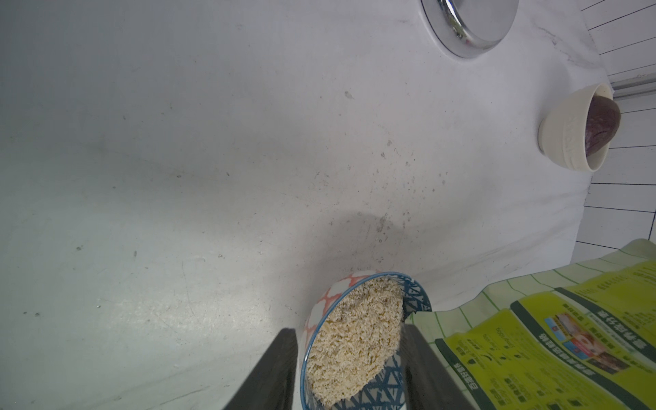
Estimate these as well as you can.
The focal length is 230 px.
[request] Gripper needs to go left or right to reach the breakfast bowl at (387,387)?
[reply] right
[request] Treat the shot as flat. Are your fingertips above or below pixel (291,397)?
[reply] above
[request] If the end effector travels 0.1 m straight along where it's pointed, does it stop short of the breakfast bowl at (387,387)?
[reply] nope
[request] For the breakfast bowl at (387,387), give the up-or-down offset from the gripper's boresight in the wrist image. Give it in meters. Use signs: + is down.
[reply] 0.126
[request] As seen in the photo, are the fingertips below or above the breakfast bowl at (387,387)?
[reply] above
